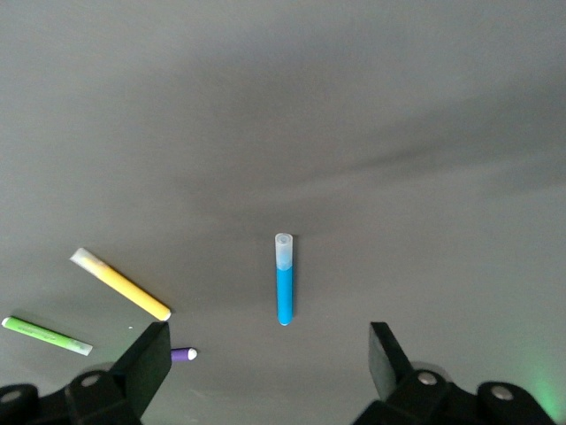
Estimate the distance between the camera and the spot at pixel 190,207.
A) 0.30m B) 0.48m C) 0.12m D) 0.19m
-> A
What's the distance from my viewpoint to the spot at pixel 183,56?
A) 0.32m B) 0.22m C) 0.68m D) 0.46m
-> B
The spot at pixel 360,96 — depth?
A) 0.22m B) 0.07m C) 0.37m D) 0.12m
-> A
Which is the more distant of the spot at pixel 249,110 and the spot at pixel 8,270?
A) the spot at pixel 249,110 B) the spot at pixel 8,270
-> B
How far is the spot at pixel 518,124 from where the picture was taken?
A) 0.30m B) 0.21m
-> B
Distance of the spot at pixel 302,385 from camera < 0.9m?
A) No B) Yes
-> B
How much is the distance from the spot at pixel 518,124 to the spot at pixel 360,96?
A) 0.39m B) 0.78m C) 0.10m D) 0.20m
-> C
